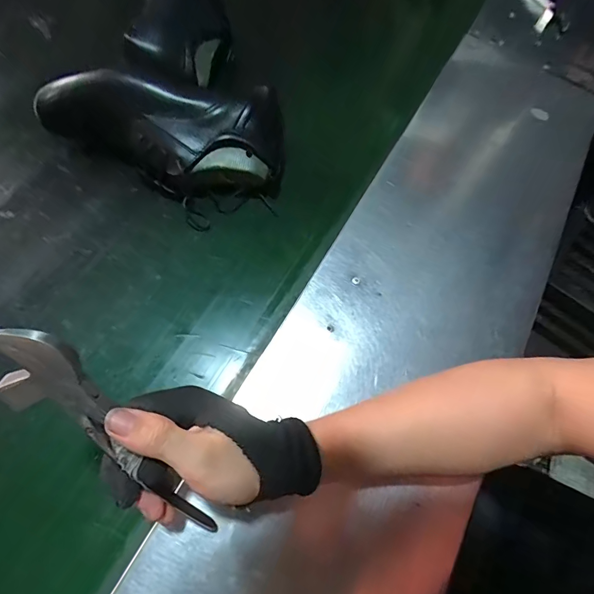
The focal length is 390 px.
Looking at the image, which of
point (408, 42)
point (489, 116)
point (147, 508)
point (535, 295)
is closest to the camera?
point (147, 508)

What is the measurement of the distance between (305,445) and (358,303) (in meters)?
0.168

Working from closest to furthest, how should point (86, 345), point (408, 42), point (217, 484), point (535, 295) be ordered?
point (217, 484)
point (86, 345)
point (535, 295)
point (408, 42)

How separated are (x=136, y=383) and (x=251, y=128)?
28.7 centimetres

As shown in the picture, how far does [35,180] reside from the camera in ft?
1.435

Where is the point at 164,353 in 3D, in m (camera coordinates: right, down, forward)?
(-0.128, 0.055, 0.375)

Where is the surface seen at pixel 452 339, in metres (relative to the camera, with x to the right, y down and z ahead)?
(0.153, 0.042, 0.382)

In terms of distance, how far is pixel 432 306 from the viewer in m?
0.392

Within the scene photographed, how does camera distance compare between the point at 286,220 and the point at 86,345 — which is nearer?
the point at 86,345

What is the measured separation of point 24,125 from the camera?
46.3 cm

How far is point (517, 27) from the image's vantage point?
0.617m

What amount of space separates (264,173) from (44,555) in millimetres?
408

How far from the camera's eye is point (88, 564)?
33.3 cm

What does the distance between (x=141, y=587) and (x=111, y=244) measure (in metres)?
0.312

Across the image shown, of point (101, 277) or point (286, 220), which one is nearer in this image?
point (101, 277)

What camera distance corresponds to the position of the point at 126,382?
13.94 inches

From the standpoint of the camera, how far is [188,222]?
1.426 feet

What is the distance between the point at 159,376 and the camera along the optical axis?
36.3 cm

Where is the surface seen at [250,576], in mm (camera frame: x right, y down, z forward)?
(-35, 211, 293)

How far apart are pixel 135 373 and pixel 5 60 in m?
0.467

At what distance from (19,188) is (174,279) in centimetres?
20.7

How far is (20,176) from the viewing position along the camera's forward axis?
1.432ft
